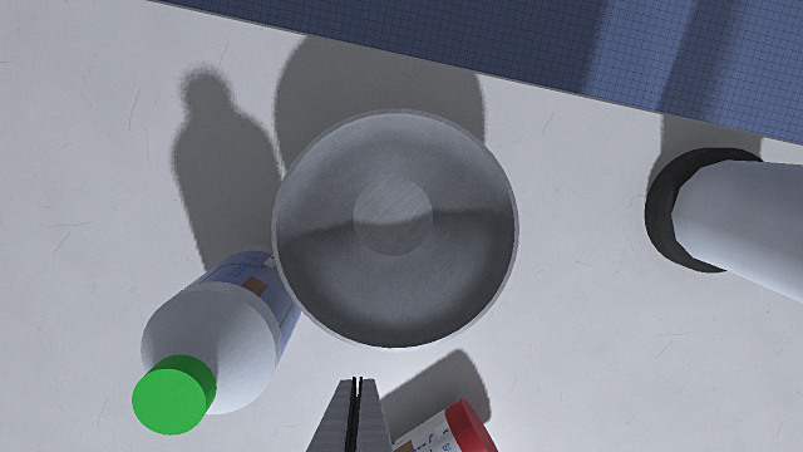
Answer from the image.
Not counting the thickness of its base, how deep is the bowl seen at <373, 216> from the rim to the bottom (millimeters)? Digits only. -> 71
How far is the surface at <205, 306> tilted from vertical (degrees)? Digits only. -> 35
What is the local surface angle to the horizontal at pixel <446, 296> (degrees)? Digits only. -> 64
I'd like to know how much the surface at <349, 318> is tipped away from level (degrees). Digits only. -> 77
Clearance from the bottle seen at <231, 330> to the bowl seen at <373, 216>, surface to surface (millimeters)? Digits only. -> 8
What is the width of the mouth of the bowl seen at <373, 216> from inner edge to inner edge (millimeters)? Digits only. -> 135
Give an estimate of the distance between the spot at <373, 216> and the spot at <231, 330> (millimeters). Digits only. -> 138
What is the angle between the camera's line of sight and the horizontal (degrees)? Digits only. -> 80
